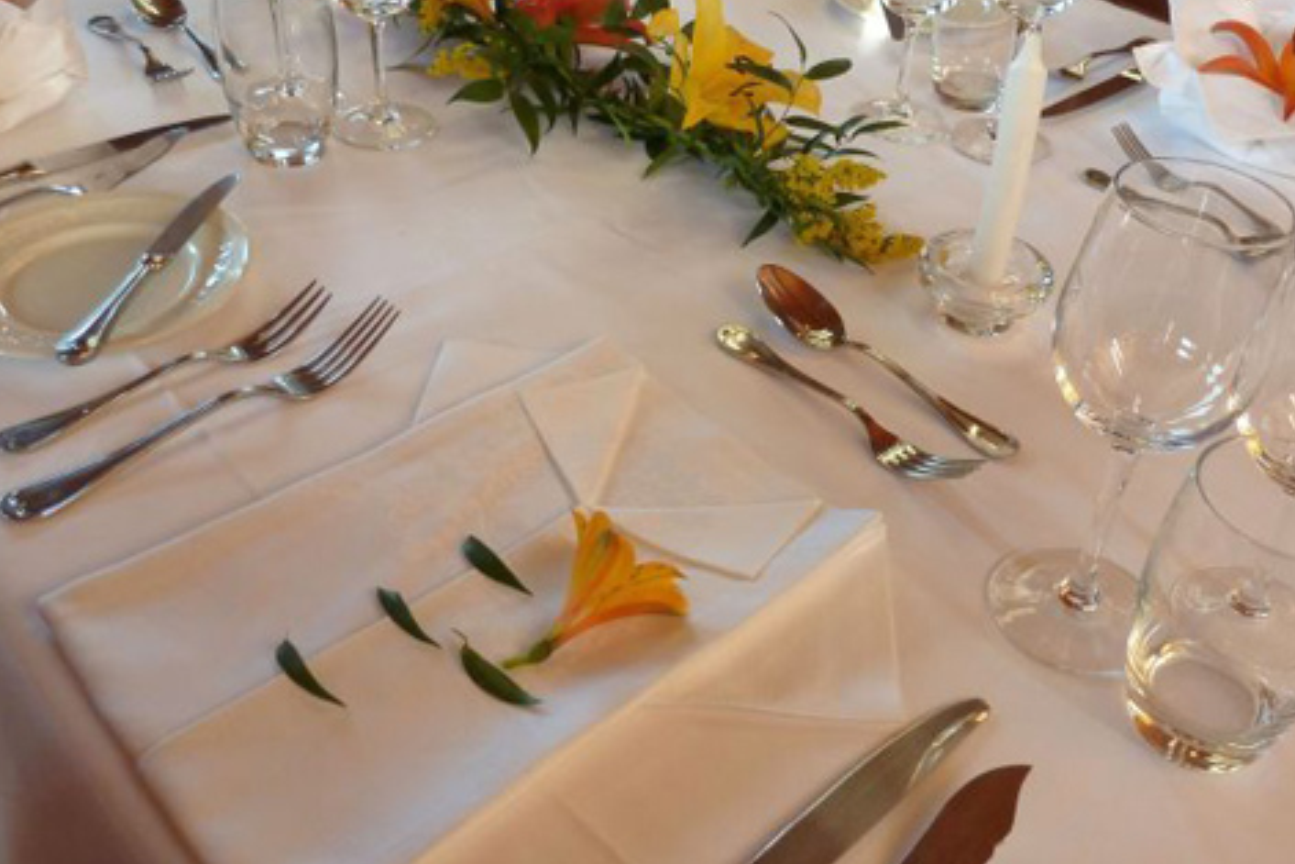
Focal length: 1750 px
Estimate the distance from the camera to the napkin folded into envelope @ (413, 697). 60.0 centimeters.
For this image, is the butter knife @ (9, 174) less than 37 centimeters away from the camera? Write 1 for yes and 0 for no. 0
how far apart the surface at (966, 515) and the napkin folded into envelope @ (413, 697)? 24.3 centimeters.
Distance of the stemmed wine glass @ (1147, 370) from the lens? 64.1 centimeters.
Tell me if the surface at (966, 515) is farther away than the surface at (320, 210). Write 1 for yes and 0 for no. 0
